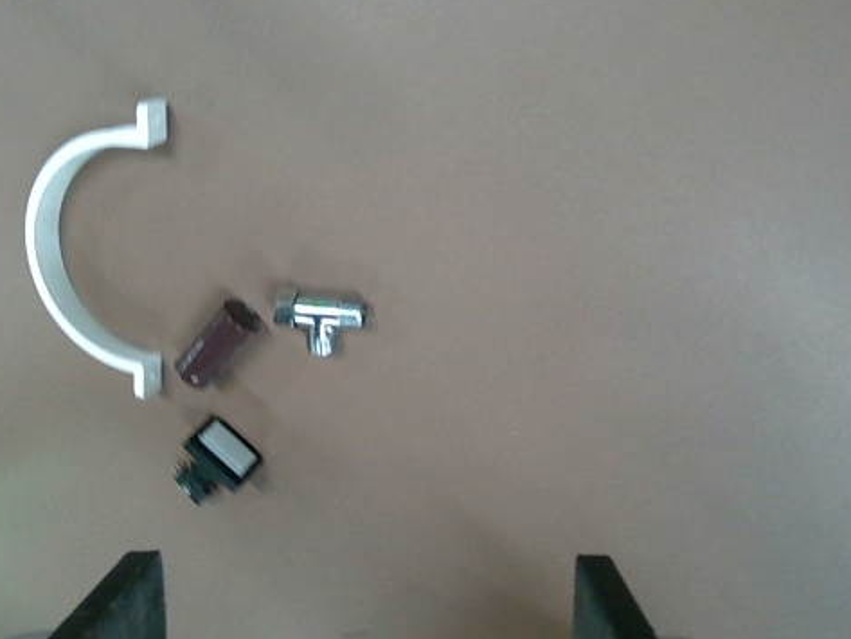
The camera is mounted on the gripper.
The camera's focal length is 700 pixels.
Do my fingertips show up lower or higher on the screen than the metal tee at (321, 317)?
lower
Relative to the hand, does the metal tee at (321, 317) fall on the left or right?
left
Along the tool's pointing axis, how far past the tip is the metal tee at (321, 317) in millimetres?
289
